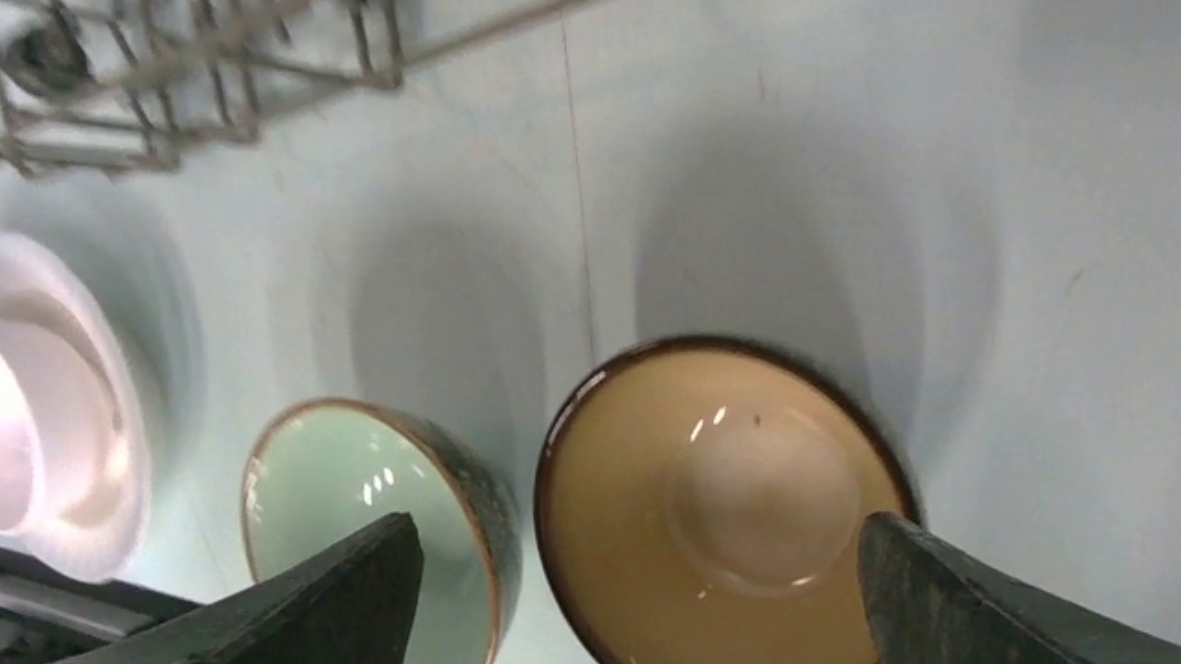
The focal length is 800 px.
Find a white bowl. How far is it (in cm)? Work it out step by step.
Position in the image: (45, 422)
Edges: (12, 322), (12, 534)
Apparent size = 534 − 322 = 212 px
Physical size ≈ 10.8 cm
Distance from the camera = focal length × physical size ÷ apparent size = 800 × 10.8 ÷ 212 = 40.8 cm
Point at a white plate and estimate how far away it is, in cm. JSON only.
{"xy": [17, 284], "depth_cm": 39.8}
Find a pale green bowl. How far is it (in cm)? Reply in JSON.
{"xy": [354, 460], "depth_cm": 29.9}
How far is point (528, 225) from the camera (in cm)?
28.6
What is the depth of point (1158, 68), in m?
0.191
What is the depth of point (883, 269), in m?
0.231
